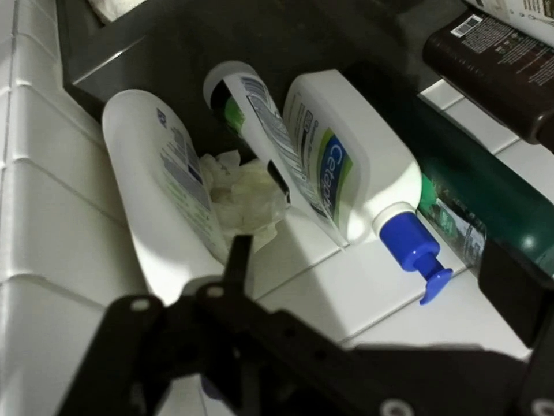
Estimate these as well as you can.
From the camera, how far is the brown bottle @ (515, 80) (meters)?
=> 0.330 m
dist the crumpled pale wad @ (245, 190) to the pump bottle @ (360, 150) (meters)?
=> 0.129 m
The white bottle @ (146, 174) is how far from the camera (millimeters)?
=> 242 mm
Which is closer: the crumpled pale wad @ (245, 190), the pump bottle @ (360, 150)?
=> the pump bottle
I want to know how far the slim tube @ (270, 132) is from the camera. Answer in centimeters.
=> 27.0 cm
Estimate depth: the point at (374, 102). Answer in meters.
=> 0.348 m
